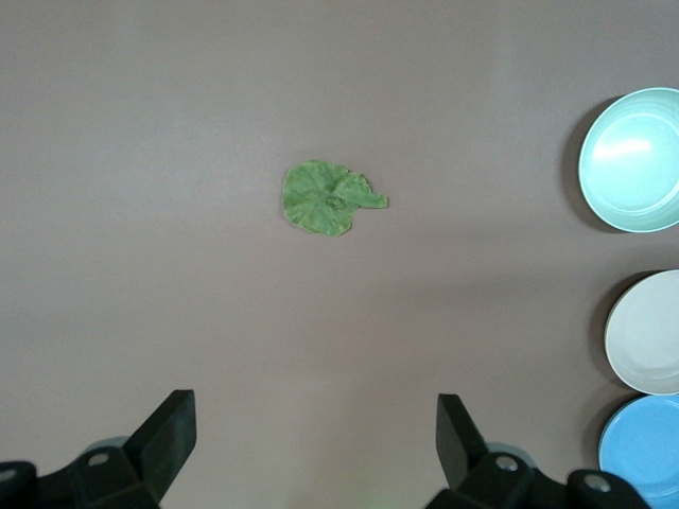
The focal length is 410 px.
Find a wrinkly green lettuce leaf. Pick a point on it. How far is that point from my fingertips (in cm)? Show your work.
Where the fingertips would meet: at (317, 414), depth ≈ 16.4 cm
Wrinkly green lettuce leaf: at (324, 193), depth ≈ 59.1 cm
Ahead = object depth - fingertip depth = 59.1 - 16.4 = 42.7 cm
Right of the fingertips ≈ -1.7 cm
Down from the fingertips ≈ -15.6 cm
Straight-line distance = √(ahead² + right² + down²) = √(42.7² + (-1.7)² + (-15.6)²) = 45.5 cm
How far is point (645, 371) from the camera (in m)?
0.63
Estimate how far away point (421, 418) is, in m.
0.65
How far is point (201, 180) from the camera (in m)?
0.59
